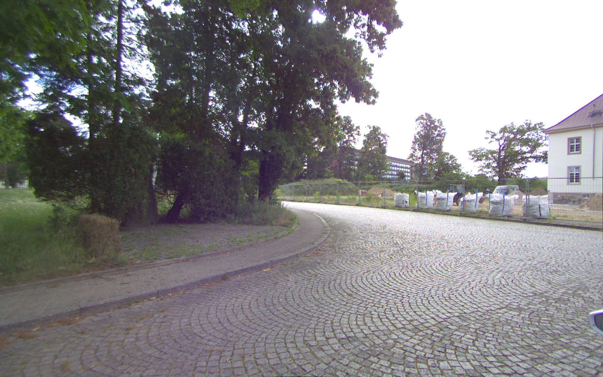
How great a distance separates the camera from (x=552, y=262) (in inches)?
254

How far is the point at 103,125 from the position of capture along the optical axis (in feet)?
28.6

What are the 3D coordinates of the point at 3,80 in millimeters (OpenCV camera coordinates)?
(-7394, -2612, 7609)

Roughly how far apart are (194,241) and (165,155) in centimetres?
552

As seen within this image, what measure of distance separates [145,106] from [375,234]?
922 centimetres

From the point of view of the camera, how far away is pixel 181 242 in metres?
7.83

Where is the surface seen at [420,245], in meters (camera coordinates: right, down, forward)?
(3.17, 1.42, 8.40)

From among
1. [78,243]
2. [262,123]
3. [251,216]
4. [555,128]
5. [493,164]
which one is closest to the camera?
[78,243]

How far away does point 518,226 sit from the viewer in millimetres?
11973

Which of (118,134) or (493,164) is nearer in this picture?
(118,134)

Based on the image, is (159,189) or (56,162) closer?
(56,162)

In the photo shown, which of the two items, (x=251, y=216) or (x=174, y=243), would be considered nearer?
(x=174, y=243)

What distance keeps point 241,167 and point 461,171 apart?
2718 inches

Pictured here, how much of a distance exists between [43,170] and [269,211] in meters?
7.73

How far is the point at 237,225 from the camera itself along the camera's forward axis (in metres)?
11.2

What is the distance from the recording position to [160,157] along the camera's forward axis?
1206 cm

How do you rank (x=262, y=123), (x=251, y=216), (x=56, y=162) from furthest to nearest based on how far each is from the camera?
1. (x=262, y=123)
2. (x=251, y=216)
3. (x=56, y=162)

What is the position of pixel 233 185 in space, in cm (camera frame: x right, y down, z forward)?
(-329, -23, 1439)

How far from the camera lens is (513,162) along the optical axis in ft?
256

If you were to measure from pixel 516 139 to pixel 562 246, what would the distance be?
3196 inches

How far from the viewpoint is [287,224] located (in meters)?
12.0

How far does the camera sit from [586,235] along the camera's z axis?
980 centimetres

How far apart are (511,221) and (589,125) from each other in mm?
38997
